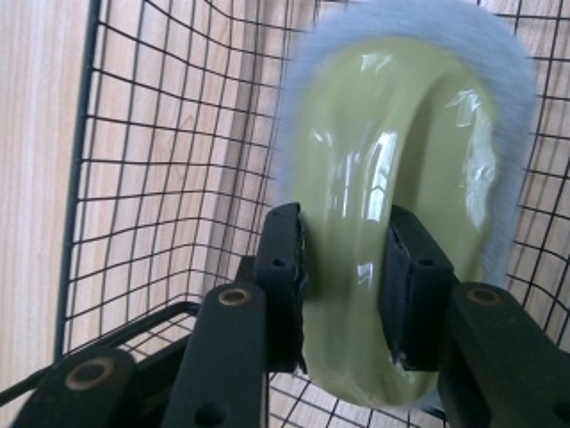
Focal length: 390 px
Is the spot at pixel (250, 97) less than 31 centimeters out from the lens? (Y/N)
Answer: Y
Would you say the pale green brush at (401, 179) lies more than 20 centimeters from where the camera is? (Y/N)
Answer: N
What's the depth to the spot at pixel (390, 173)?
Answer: 8.8 centimeters
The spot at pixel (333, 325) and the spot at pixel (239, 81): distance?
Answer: 12.7 centimeters
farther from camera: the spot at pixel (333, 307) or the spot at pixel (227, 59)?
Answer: The spot at pixel (227, 59)
